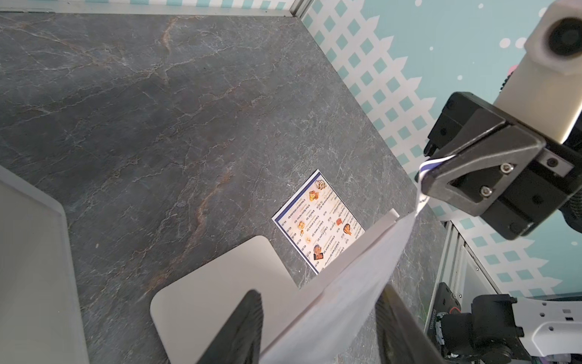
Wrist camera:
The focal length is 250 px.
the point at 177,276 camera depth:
29.9 centimetres
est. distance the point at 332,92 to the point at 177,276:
50.6 centimetres
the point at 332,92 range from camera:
62.2 centimetres
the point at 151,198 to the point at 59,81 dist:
16.2 centimetres
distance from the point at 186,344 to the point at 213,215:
13.2 centimetres
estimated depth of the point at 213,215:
34.6 centimetres
